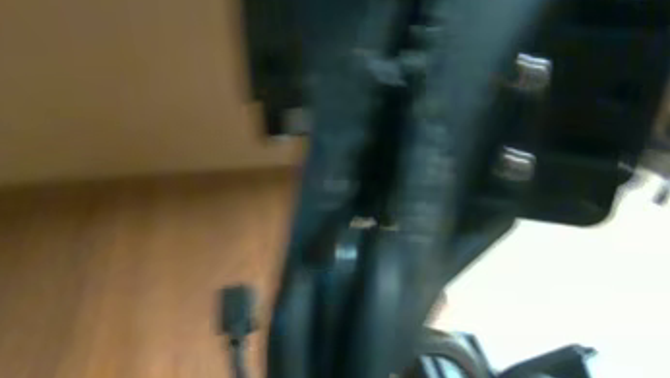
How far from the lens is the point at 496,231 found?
0.499 feet

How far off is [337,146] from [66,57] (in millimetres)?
744

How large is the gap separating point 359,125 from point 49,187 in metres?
0.809

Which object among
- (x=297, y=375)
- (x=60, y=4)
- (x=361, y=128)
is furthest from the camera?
(x=60, y=4)

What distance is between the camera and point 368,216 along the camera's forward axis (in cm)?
10.0

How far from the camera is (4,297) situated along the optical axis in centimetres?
62.5

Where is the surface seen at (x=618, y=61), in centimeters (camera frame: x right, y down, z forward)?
(6.2, -2.8, 15.1)

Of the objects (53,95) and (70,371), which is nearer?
(70,371)

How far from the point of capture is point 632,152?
156 mm

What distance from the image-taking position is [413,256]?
0.097m

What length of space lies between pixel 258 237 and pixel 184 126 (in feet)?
0.644

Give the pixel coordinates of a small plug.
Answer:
[239, 311]

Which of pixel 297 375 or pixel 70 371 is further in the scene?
pixel 70 371

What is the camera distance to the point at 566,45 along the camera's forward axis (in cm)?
15.2

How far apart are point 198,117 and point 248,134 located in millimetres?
72

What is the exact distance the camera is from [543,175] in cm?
16.0

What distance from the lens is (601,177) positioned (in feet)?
0.518

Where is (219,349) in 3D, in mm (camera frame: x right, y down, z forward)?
(-110, 152, 580)
